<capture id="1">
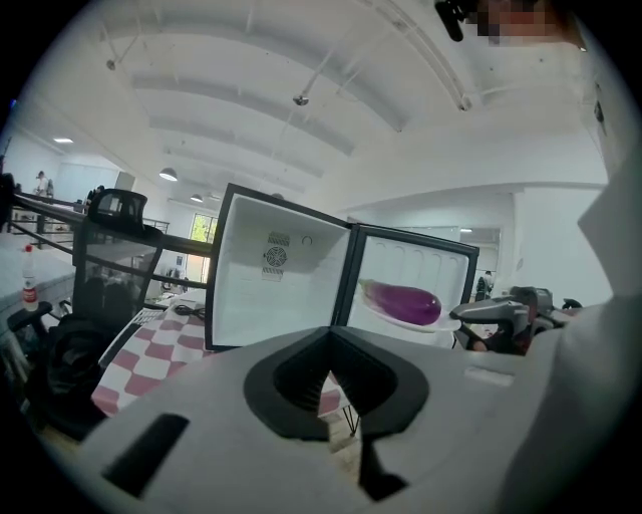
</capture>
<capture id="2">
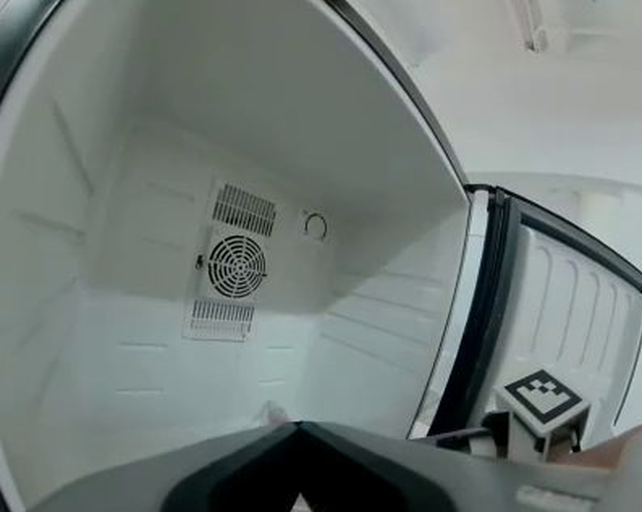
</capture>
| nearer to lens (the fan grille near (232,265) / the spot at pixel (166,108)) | The spot at pixel (166,108) |
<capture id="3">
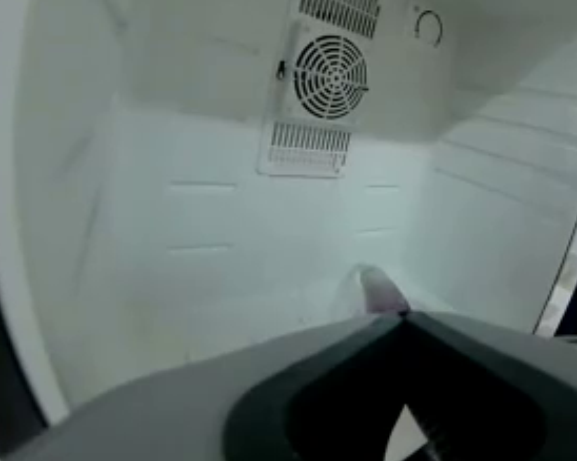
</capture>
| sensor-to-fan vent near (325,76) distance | 0.3 m |
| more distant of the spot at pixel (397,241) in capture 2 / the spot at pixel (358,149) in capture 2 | The spot at pixel (397,241) in capture 2 |
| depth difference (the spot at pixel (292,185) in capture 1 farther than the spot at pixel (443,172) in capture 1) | 3.4 m |
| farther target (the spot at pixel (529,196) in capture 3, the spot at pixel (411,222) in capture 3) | The spot at pixel (411,222) in capture 3 |
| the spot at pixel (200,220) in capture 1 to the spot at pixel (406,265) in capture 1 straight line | 6.1 m |
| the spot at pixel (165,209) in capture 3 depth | 0.3 m |
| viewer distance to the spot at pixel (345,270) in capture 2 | 0.4 m |
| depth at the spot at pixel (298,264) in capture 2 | 0.4 m |
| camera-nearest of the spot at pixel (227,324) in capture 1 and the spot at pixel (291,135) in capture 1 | The spot at pixel (227,324) in capture 1 |
